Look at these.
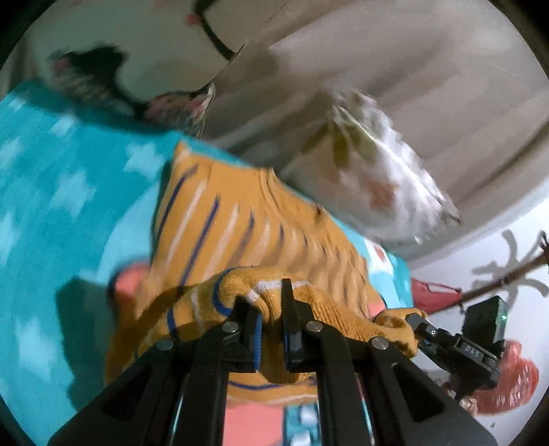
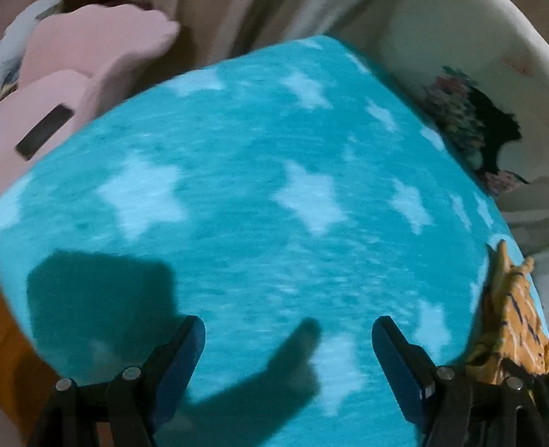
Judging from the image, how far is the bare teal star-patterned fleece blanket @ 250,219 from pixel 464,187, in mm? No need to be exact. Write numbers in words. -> Three hundred twenty-five millimetres.
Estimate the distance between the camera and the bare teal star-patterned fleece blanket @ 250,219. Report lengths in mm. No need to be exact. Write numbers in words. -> One hundred sixty millimetres.
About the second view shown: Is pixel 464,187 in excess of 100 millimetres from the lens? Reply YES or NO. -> YES.
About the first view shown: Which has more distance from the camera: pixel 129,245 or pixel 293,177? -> Pixel 293,177.
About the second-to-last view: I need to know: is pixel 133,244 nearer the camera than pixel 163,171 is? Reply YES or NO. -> YES.
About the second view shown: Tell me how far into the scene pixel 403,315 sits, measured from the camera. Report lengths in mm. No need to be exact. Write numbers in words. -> One hundred seventy-five millimetres.
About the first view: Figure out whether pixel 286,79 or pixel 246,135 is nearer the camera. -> Pixel 286,79.
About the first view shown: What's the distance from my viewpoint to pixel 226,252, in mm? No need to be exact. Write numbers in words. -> Two hundred thirty millimetres.
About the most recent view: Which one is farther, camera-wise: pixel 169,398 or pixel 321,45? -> Pixel 321,45.
